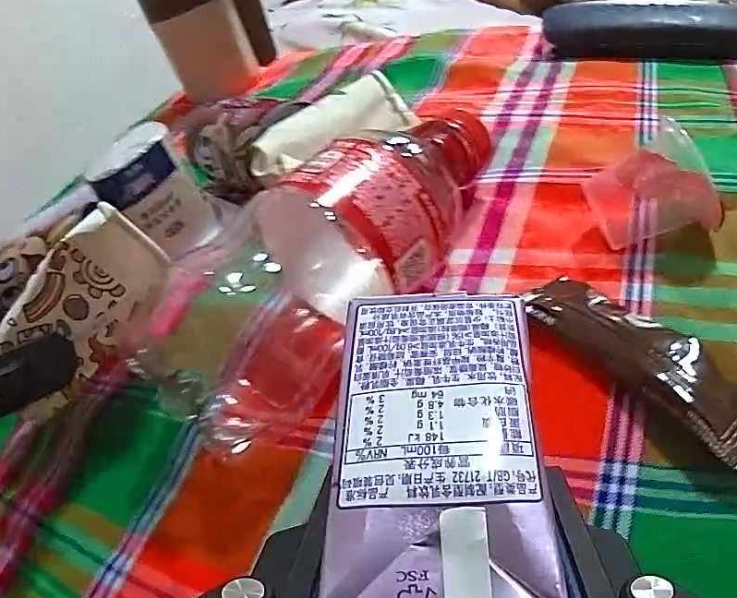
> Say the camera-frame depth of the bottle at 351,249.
16.0 cm.
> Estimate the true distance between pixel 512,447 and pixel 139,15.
148.3 cm.
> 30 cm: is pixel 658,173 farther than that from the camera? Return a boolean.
False
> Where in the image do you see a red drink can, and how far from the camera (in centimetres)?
No red drink can in this image.
